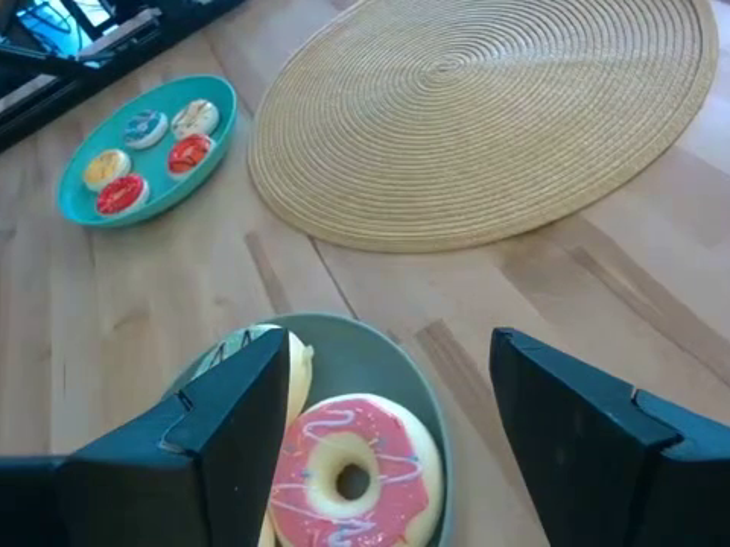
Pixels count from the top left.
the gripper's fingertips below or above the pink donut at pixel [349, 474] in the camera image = above
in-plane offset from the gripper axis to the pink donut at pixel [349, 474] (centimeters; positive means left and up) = 1.3, -11.7
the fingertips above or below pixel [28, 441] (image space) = above
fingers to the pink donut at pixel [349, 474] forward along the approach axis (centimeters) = 9.1
